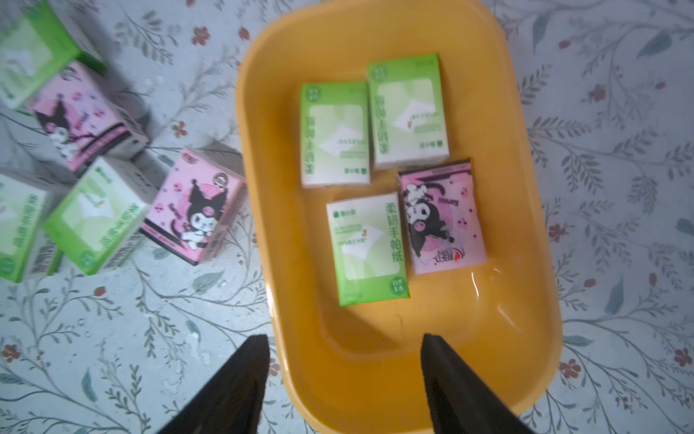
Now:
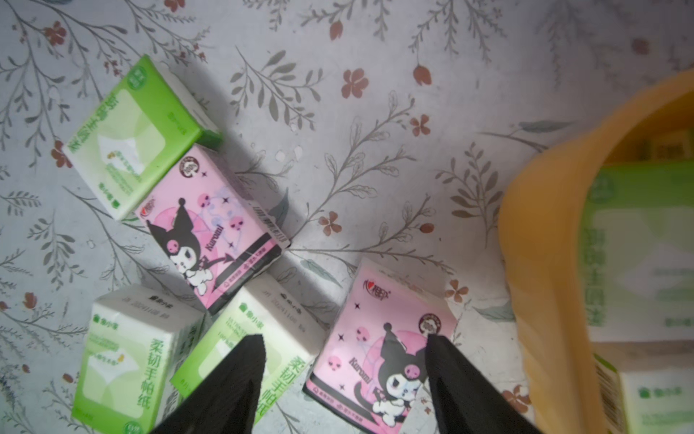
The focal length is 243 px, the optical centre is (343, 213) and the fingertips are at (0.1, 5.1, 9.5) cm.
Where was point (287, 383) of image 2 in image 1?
[126, 222]
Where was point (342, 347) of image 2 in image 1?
[165, 196]
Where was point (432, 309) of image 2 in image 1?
[223, 170]
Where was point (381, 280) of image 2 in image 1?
[194, 152]
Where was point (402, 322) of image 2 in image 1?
[203, 178]
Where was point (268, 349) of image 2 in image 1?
[114, 198]
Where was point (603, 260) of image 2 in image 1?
[314, 135]
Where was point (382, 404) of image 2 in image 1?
[188, 233]
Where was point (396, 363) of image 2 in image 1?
[198, 205]
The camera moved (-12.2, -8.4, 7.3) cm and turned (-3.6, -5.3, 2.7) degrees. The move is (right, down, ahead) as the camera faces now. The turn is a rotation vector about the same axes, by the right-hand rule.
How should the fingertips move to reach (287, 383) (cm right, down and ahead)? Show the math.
In image 1: (126, 222)
Lens distortion: small
Corrected for the turn = (126, 222) rotated by (3.6, 5.3, -2.7) degrees = (164, 216)
Disparity in y = 216 - 383 = -167 px
Pixels from centre = 216 - 213 = 3 px
Depth = (focal length * move down - pixels from centre * move ahead) / disparity = (243 * (-8.4) - 3 * 7.3) / (-167) = (-2041.2 - 21.9) / (-167) = -2063.1 / (-167) = 12.4 cm
Right of the camera: about -2.9 cm
Down from the camera: about 8.1 cm
From the fingertips = (right, down, depth) - fingertips = (-2.9, 8.1, 12.4) - (0.1, 5.1, 9.5) = (-3.0, 3.0, 2.9) cm
Between the fingers? no
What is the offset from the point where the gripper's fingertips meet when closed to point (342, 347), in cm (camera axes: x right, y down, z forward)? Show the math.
In image 1: (165, 196)
Lens distortion: small
Corrected for the turn = (165, 196) rotated by (3.6, 5.3, -2.7) degrees = (196, 190)
Disparity in y = 190 - 347 = -157 px
Pixels from centre = 190 - 213 = -23 px
Depth = (focal length * move down - pixels from centre * move ahead) / disparity = (243 * (-8.4) - (-23) * 7.3) / (-157) = (-2041.2 - (-167.9)) / (-157) = -1873.3 / (-157) = 11.9 cm
Right of the camera: about -0.1 cm
Down from the camera: about 6.1 cm
From the fingertips = (right, down, depth) - fingertips = (-0.1, 6.1, 11.9) - (0.1, 5.1, 9.5) = (-0.2, 1.0, 2.4) cm
Between the fingers? no
